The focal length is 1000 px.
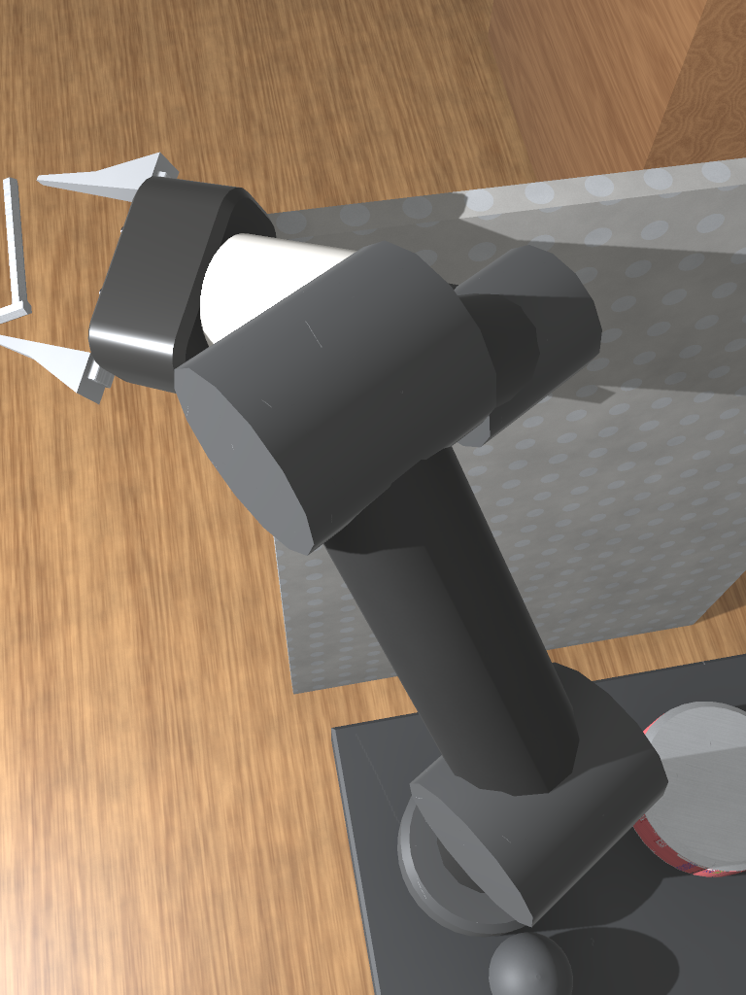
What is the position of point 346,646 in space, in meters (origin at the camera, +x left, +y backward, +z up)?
(0.033, -1.233, -0.184)

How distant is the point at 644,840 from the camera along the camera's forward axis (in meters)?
0.520

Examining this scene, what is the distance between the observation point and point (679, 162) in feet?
4.494

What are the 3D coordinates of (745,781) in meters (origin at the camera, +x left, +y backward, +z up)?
(-0.189, -0.508, -0.144)

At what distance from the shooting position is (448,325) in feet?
0.901

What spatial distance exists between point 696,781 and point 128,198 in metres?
0.431

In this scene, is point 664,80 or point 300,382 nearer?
point 300,382

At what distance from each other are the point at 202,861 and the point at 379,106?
1.368 metres

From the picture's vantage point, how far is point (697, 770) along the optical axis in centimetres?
51.0

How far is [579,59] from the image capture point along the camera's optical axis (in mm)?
1532

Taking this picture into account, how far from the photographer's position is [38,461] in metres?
1.524

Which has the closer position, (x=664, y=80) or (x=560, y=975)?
(x=560, y=975)

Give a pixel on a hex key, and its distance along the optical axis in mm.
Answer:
(15,255), 556 mm

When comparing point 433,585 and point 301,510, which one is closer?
point 301,510

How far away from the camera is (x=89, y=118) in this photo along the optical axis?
6.057 feet

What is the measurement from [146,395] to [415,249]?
3.504ft

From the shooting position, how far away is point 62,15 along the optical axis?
196.7 cm

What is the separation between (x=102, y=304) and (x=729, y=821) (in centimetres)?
40.4
